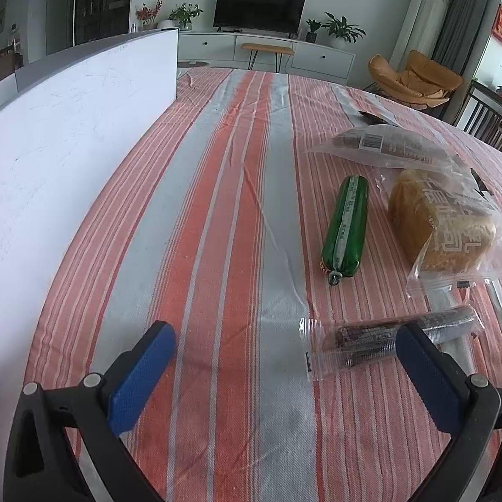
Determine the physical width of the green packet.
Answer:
2.3 cm
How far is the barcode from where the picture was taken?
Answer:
20.1 cm
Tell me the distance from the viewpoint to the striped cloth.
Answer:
15.6 cm
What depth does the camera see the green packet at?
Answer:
15.0 cm
